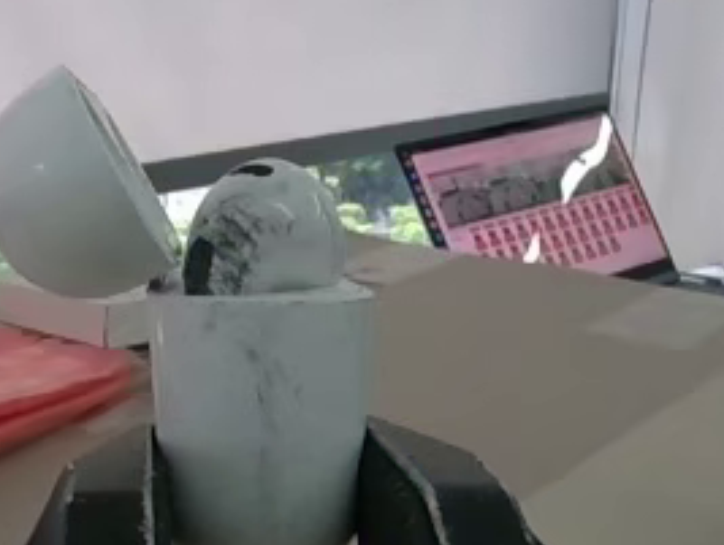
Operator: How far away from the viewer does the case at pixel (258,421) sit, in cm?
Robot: 8.8
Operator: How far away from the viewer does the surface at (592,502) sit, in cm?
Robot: 40.9
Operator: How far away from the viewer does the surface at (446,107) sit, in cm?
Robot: 110.4
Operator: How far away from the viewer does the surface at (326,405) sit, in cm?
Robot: 9.0
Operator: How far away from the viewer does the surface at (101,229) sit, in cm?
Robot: 10.3
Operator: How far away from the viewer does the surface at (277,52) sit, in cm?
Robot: 94.7
